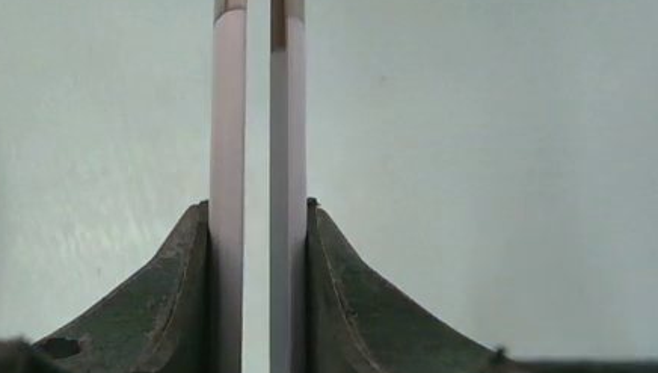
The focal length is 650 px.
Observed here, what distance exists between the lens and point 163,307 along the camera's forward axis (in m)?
0.089

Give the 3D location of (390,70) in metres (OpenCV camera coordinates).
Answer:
(0.021, -0.040, 0.225)

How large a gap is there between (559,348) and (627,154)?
8.5 cm

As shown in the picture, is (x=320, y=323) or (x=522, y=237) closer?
(x=320, y=323)

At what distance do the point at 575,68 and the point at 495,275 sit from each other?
0.084 metres

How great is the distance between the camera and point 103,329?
0.262 feet

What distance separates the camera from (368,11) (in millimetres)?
217

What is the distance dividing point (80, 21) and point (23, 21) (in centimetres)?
2.0

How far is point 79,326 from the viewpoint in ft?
0.268

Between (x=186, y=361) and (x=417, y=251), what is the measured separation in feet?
0.575

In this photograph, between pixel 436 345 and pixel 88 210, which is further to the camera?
pixel 88 210

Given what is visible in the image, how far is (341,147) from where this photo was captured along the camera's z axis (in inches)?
9.29

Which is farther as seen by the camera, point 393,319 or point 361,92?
point 361,92

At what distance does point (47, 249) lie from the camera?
0.814ft

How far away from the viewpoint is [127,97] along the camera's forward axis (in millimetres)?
225

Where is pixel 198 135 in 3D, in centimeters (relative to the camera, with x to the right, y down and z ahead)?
(-4.7, -1.9, 23.2)

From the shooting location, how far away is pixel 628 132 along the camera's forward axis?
0.238 m

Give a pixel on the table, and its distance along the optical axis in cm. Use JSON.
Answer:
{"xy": [604, 12], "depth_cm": 22.1}
